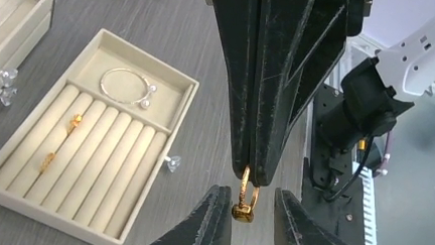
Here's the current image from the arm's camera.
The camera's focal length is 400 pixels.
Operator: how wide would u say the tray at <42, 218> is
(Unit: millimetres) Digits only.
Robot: 133
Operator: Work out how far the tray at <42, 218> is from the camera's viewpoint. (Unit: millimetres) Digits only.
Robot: 350
